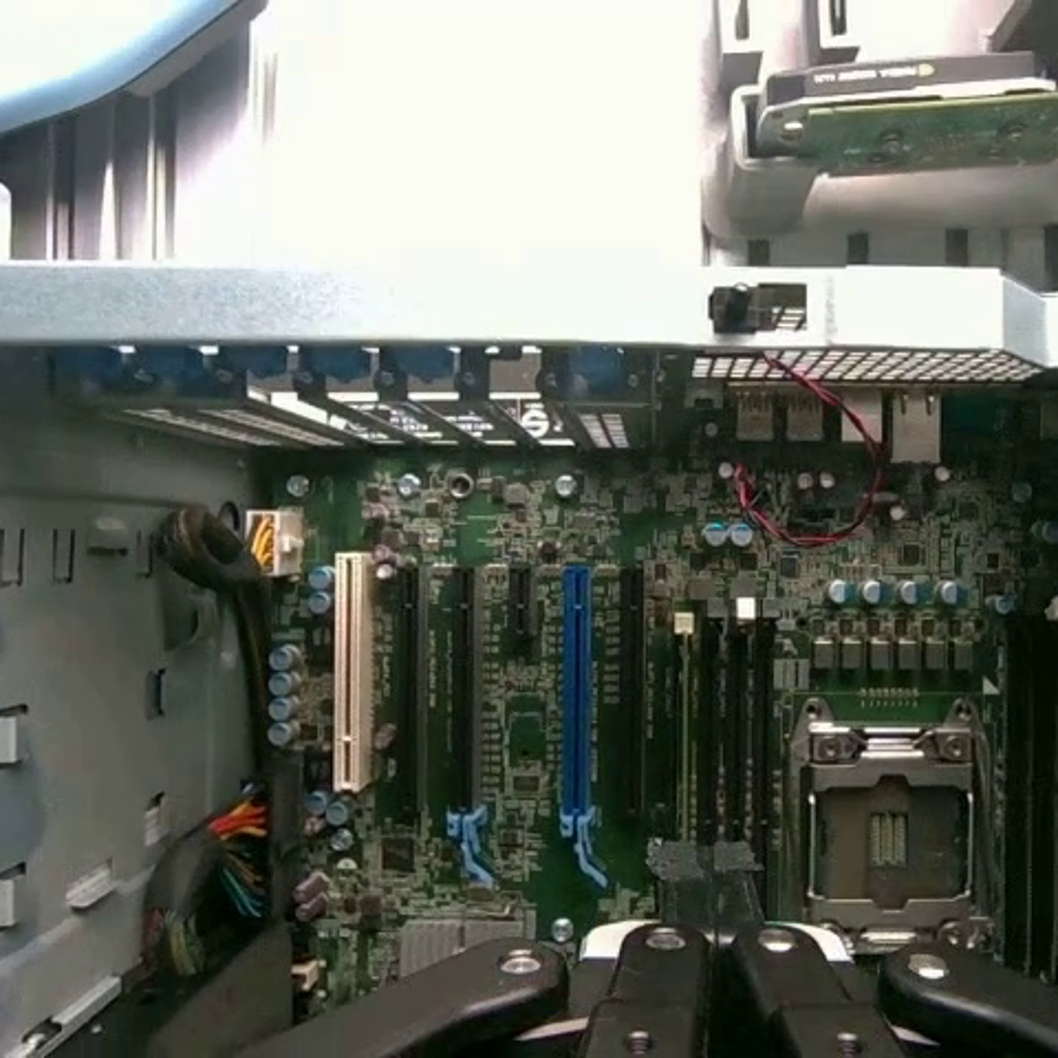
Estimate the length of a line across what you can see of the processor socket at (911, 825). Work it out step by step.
Real size ~ 6.2 cm
Opposite edges: (807, 832), (972, 822)
Apparent size = sqrt((972 - 807)**2 + (832 - 822)**2) = 165 px
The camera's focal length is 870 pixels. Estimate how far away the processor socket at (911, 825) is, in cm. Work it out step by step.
Depth = focal length * real size / apparent size = 870 * 6.2 / 165 = 32.7 cm
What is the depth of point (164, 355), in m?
0.207
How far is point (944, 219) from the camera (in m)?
0.343
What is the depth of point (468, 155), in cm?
33.9
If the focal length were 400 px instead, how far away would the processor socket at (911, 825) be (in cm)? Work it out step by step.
Depth = focal length * real size / apparent size = 400 * 6.2 / 165 = 15.0 cm
